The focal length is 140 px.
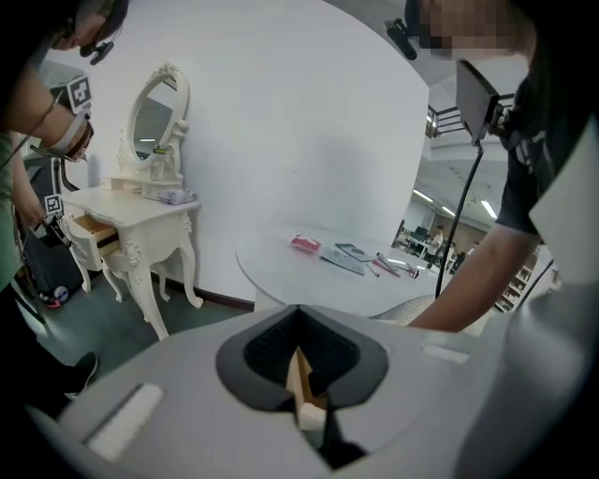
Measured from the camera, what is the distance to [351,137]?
0.622 m

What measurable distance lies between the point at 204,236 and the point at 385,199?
1.107 m

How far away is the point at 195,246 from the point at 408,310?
1072 millimetres

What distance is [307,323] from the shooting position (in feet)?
0.308

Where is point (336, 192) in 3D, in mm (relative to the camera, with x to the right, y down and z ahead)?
(203, -254, 725)

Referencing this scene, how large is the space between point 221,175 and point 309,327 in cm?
79.8

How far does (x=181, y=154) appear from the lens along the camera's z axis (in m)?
0.577

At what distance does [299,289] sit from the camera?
273 millimetres

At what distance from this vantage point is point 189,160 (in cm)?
59.6

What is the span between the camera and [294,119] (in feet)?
1.892

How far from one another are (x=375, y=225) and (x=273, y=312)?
88.7 centimetres

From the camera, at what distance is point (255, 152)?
62.3cm

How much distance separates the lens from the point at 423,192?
3520 millimetres

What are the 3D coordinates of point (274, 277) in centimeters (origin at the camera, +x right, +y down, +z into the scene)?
(-5.0, 8.0, 28.7)

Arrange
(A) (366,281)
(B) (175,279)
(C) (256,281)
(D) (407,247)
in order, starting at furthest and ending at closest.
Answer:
(D) (407,247) > (B) (175,279) > (A) (366,281) > (C) (256,281)

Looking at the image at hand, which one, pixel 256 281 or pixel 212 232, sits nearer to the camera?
pixel 256 281

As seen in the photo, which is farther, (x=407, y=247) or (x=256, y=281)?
(x=407, y=247)
